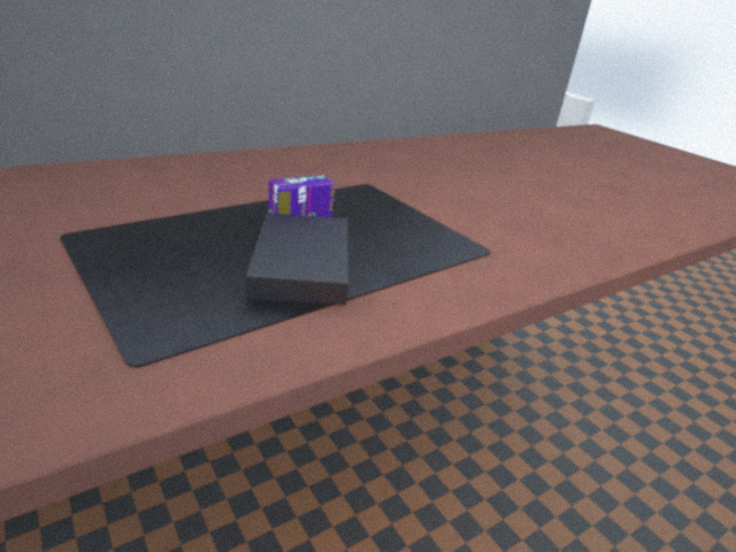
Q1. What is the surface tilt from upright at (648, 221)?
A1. roughly 90°

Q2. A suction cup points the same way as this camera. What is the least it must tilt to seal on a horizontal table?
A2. roughly 60°

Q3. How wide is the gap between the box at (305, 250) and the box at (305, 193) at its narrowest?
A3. roughly 0.005 m

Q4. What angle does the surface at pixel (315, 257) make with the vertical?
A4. roughly 90°

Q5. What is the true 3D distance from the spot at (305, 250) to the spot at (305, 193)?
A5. roughly 0.105 m

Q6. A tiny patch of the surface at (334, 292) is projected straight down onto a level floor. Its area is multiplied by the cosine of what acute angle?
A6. roughly 90°

